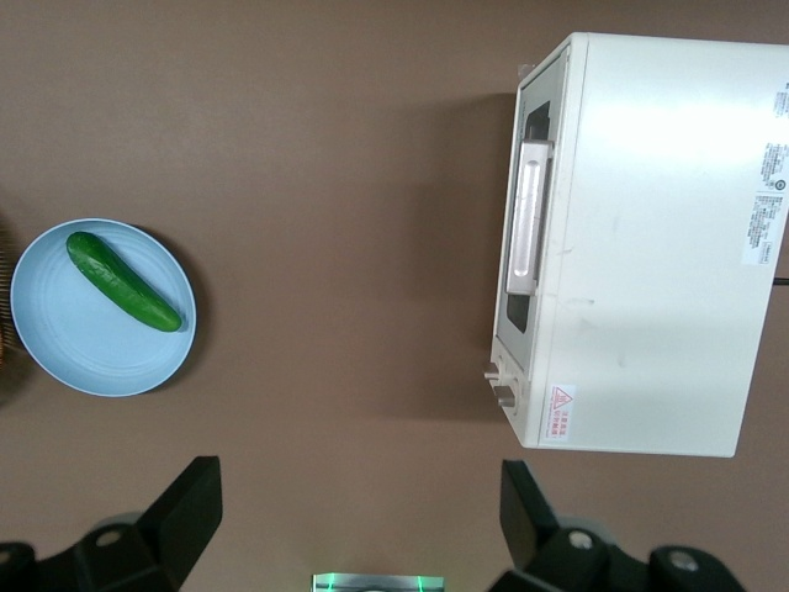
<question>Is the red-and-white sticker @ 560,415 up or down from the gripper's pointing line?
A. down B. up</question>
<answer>A. down</answer>
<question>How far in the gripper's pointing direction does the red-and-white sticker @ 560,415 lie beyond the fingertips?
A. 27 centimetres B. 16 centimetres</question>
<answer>A. 27 centimetres</answer>
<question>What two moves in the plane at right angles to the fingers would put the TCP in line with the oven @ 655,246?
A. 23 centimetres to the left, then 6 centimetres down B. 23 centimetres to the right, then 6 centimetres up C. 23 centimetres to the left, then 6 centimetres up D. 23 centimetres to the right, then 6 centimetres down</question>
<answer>B. 23 centimetres to the right, then 6 centimetres up</answer>
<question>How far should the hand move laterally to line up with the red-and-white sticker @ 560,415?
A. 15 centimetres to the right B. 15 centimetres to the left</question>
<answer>A. 15 centimetres to the right</answer>
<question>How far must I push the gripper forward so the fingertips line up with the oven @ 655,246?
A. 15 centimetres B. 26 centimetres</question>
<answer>B. 26 centimetres</answer>
